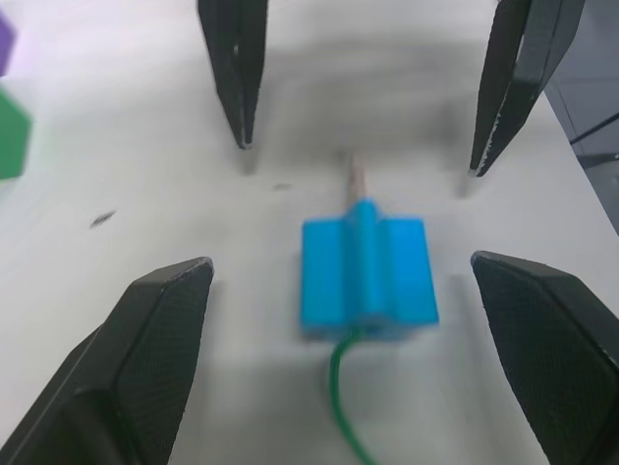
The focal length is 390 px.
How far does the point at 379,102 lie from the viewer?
0.148m

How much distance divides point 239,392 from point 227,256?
0.040 m

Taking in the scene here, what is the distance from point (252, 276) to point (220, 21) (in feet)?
0.241

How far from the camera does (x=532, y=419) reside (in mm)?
75

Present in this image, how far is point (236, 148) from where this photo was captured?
141 mm

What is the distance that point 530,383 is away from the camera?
7.5cm

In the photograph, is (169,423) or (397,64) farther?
(397,64)

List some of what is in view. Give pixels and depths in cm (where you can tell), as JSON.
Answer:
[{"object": "lace", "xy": [335, 384]}, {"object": "blue block", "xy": [366, 264], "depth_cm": 8.8}]

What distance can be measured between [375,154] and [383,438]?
89 mm

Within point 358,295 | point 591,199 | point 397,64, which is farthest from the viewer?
point 397,64

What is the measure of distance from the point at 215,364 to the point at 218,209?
0.163 feet

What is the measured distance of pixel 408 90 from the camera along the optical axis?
150 millimetres

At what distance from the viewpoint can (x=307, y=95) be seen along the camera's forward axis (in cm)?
15.0

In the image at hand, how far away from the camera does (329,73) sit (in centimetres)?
15.5

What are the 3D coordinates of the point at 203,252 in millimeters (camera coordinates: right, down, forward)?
(-33, 6, 122)

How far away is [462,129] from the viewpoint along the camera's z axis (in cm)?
14.0

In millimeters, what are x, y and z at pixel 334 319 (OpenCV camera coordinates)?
(6, 20, 89)

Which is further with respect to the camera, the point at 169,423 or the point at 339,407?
the point at 339,407
